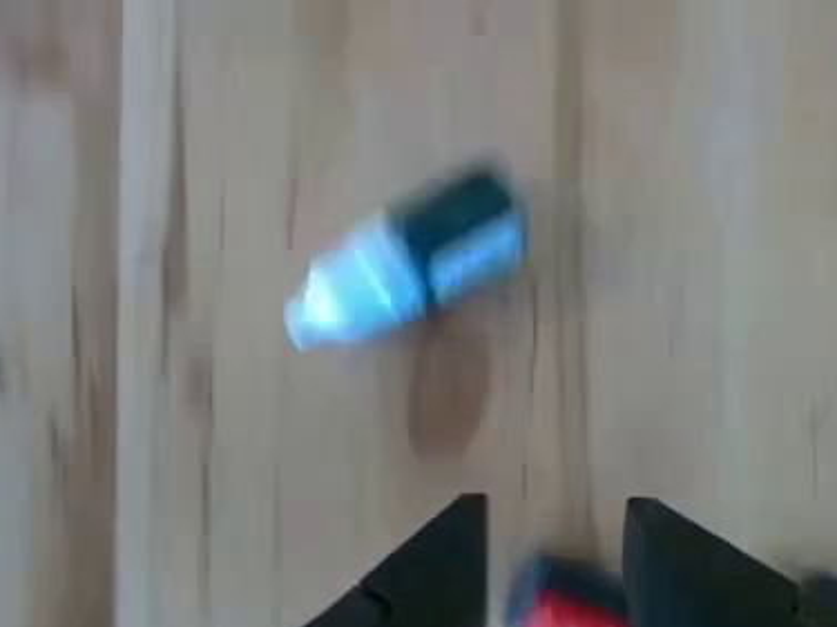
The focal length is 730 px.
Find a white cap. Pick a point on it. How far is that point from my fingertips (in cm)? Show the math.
Where the fingertips would meet: at (570, 534), depth ≈ 11.0 cm
White cap: at (351, 286), depth ≈ 13.2 cm
Ahead = object depth − fingertip depth = 13.2 − 11.0 = 2.2 cm
Right of the fingertips ≈ -3.8 cm
Down from the fingertips ≈ -4.1 cm
Distance = √(ahead² + right² + down²) = √(2.2² + (-3.8)² + (-4.1)²) = 6.0 cm
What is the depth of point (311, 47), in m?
0.147
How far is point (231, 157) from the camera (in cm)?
14.5
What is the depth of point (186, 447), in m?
0.143
